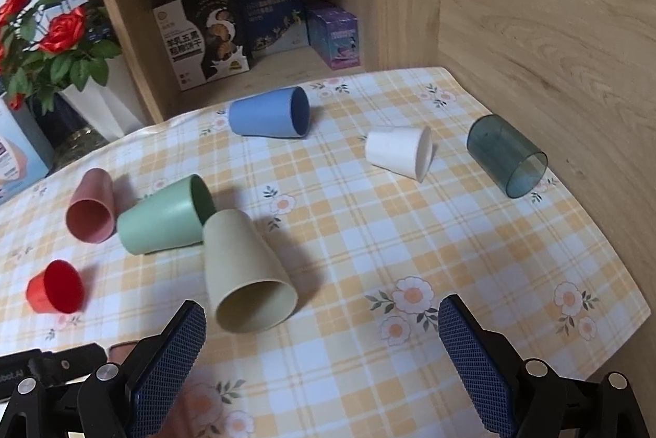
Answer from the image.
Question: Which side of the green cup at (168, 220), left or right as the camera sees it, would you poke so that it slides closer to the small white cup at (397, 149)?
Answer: left

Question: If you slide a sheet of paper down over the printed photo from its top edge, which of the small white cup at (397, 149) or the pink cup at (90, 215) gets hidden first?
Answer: the small white cup

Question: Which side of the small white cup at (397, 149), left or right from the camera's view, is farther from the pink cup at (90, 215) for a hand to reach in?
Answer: right

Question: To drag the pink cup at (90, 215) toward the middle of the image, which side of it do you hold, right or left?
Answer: right

